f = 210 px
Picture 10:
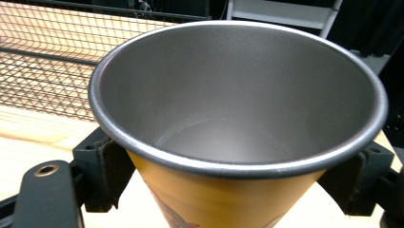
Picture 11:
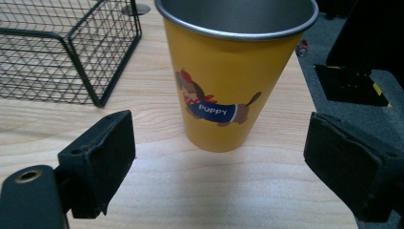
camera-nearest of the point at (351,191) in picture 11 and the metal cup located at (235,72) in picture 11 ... point at (351,191) in picture 11
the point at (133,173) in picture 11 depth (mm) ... 162
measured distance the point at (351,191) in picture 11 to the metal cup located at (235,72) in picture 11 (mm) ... 65
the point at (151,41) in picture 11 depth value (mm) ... 286
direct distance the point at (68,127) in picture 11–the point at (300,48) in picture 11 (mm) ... 1500
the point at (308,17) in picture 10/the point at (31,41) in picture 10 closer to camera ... point at (31,41) in picture 10
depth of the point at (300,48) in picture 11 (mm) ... 1383
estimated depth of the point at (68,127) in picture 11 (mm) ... 188
